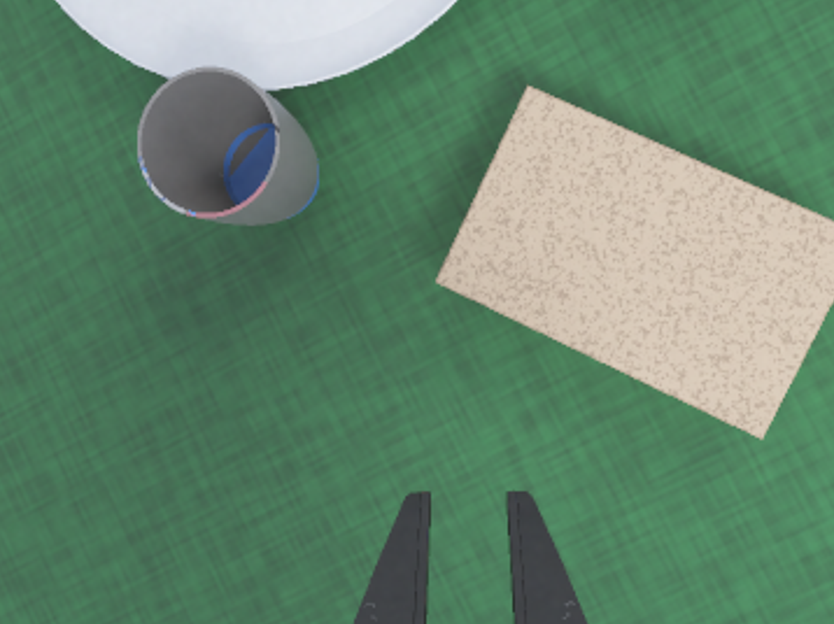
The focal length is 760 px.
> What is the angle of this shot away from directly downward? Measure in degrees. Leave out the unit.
11
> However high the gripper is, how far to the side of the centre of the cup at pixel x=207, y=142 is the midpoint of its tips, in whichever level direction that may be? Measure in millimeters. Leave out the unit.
129
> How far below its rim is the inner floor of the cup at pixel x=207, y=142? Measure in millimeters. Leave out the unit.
55
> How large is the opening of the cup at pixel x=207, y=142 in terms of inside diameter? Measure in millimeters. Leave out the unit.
45
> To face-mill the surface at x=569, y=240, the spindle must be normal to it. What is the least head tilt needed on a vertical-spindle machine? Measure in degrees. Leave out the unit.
0
